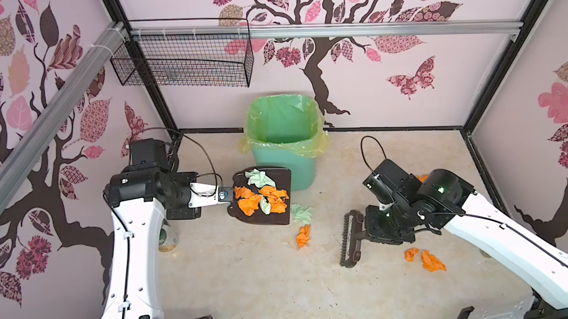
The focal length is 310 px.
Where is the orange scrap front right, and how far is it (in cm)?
(429, 261), 87.7 cm
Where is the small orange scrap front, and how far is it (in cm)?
(409, 255), 89.8 cm
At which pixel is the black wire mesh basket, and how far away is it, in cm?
(227, 62), 83.9 cm
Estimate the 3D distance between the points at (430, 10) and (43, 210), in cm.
111.4
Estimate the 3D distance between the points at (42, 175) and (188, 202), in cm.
32.2
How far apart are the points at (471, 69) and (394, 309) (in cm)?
85.0
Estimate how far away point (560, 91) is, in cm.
82.9
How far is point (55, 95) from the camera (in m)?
0.683
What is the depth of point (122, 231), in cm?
44.6
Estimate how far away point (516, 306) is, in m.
0.538
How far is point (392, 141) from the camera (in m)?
1.193
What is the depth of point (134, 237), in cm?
44.2
